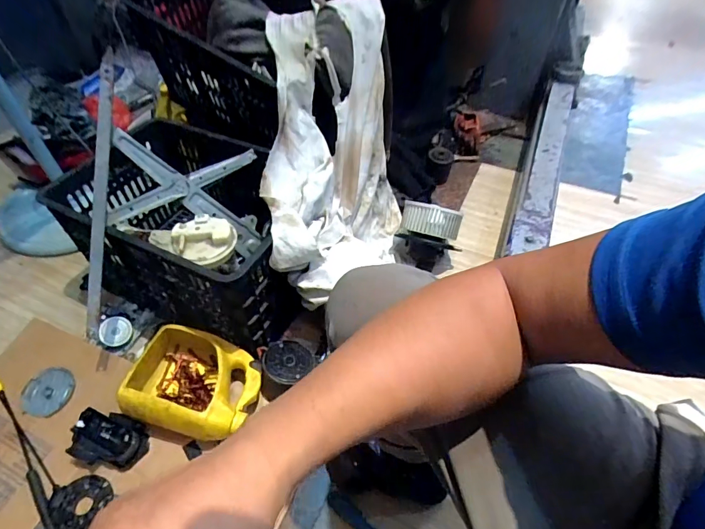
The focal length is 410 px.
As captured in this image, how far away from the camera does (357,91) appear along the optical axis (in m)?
0.922

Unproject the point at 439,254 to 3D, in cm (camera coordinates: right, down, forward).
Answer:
(21.3, -2.4, 102.6)

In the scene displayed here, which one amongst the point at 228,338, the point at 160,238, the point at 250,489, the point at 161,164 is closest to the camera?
the point at 250,489

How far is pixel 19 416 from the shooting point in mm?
767

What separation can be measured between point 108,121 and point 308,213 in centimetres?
37.0

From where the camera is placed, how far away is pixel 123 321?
891 millimetres

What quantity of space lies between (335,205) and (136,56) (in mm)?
990

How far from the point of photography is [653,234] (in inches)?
9.47

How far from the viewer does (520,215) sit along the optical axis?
1060 mm

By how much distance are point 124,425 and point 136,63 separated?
123.9 cm

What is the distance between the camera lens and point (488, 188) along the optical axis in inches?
52.71

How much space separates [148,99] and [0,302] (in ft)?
2.427

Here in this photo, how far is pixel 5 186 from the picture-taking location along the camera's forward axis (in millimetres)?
1273

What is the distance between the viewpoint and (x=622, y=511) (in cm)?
34.1

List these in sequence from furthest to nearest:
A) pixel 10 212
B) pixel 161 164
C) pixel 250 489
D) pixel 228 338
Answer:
pixel 10 212 → pixel 228 338 → pixel 161 164 → pixel 250 489

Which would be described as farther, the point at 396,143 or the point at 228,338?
the point at 396,143

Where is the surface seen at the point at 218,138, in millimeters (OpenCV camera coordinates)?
(-297, -279, 915)

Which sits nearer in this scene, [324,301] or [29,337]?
[324,301]

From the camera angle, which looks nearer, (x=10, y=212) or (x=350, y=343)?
(x=350, y=343)

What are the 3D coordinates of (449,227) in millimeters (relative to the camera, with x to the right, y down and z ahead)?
(230, -88, 1003)

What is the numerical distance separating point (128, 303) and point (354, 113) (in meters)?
0.679

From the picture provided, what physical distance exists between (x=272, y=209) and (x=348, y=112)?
0.959 feet

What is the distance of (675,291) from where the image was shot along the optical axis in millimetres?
219
